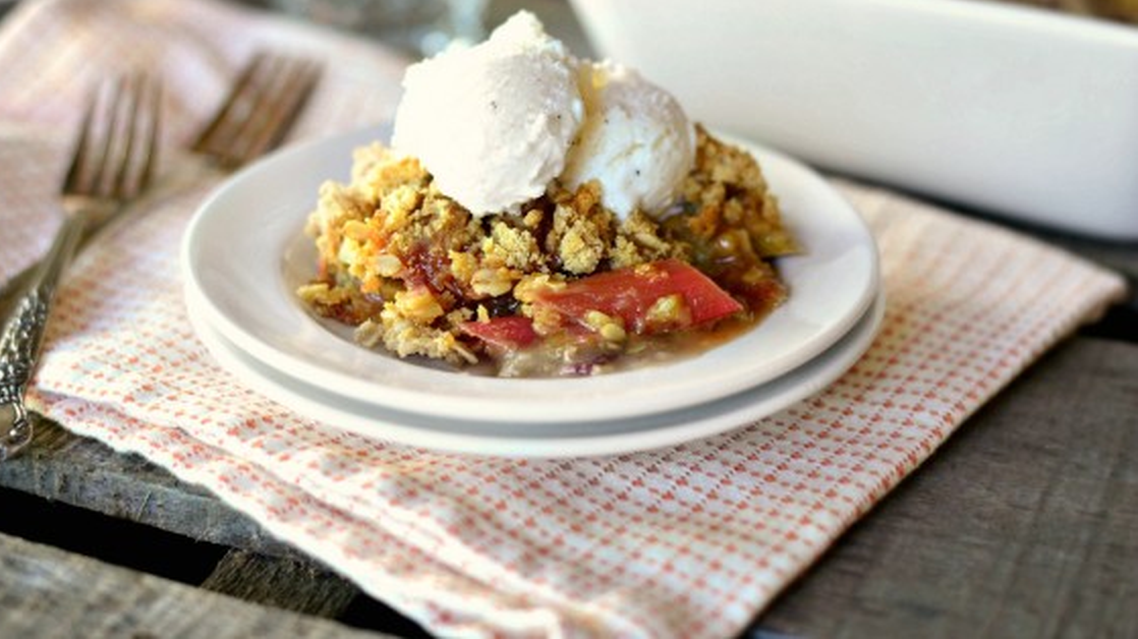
In the real world, how wide is the scoop of vanilla ice cream @ (x=493, y=117), in m?
Around 0.040 m, I'd say.

When you look at this photo, can you tell me which of the two, the silver fork @ (x=216, y=145) or the scoop of vanilla ice cream @ (x=493, y=117), is positioned farther away from the camera that took it?
I think the silver fork.

Can you estimate how long the white plate @ (x=432, y=391) is, in m?
About 0.145 m, I think.

